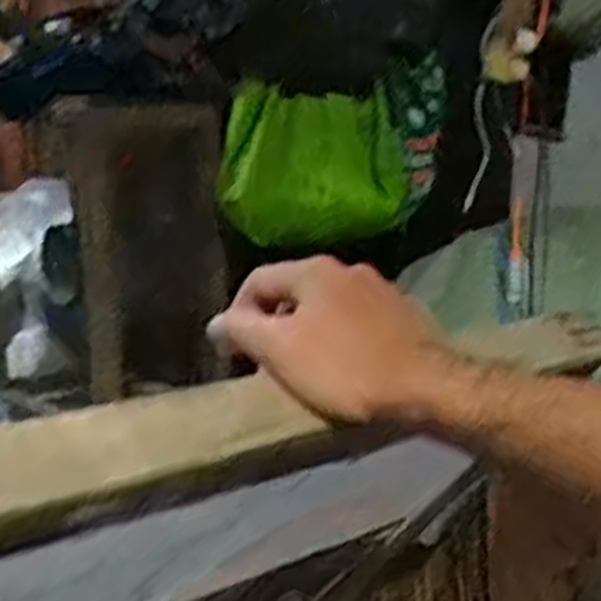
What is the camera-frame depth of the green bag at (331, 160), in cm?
159.9
